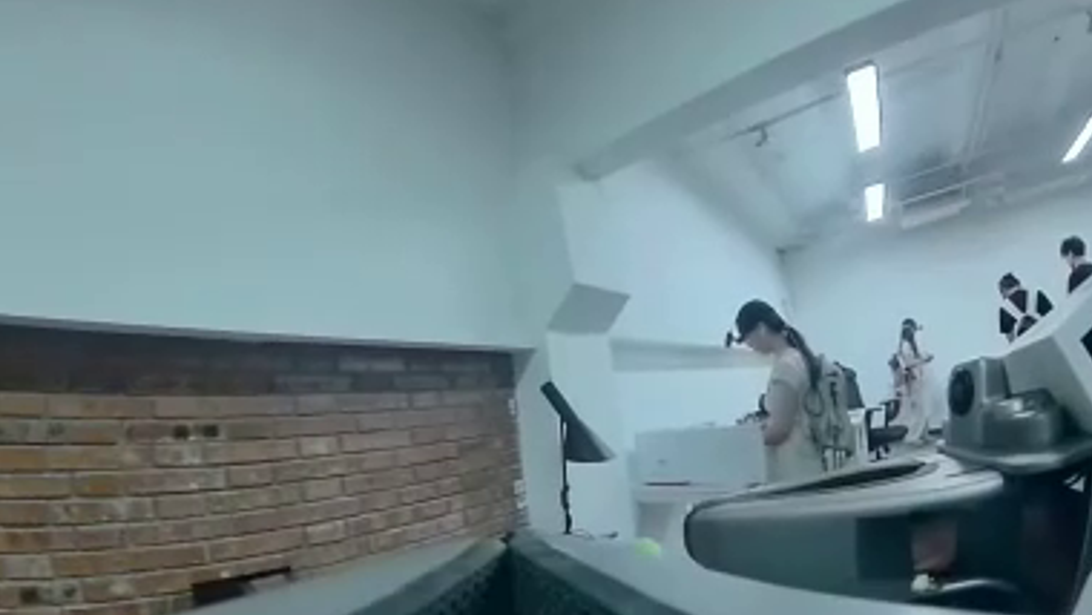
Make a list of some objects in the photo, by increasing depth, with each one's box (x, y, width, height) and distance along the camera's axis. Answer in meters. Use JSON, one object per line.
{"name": "white box", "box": [632, 422, 132, 67], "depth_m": 1.717}
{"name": "ceiling light", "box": [845, 63, 37, 89], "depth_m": 2.003}

